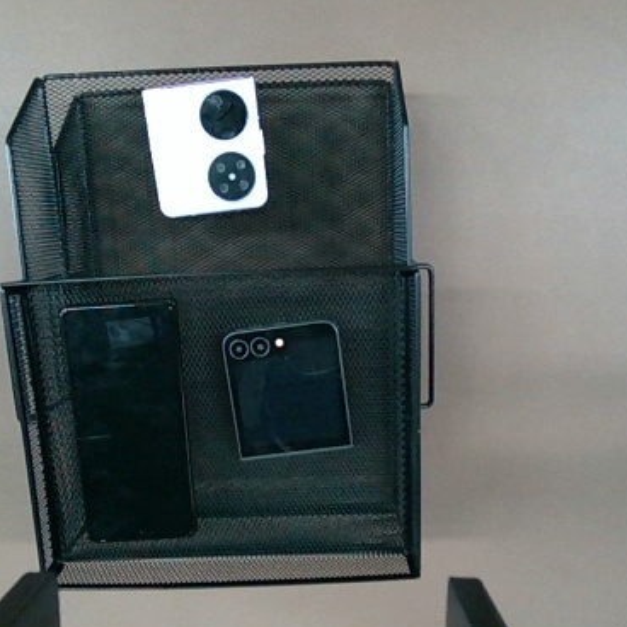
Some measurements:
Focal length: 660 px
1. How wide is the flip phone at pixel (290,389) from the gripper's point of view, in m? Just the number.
0.069
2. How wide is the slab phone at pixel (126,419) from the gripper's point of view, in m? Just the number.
0.073
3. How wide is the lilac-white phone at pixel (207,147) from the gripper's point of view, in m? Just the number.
0.075
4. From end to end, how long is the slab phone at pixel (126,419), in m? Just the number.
0.157
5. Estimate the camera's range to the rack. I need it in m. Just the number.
0.523
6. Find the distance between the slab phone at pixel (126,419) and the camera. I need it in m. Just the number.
0.421
